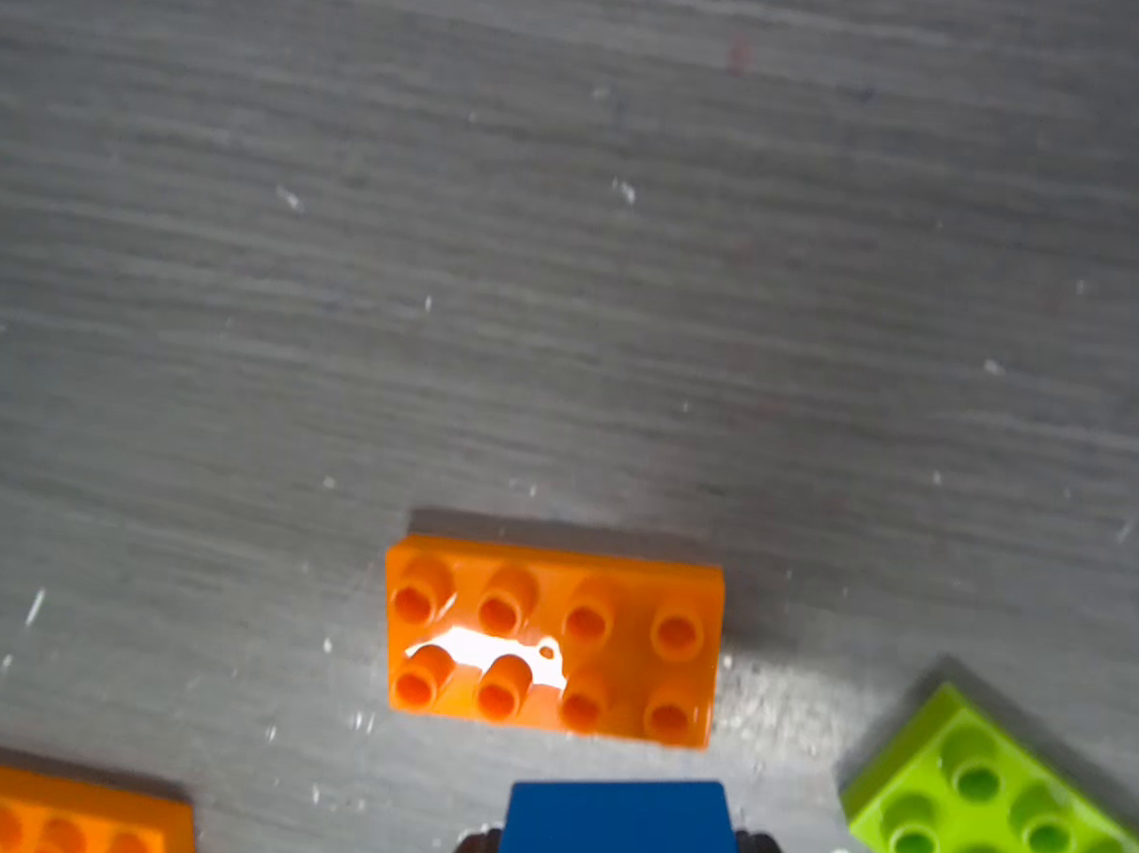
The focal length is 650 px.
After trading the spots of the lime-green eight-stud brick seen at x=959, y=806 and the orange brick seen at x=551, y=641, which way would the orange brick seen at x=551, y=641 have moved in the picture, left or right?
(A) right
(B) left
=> A
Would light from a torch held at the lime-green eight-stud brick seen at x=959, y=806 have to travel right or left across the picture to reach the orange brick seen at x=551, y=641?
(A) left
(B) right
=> A
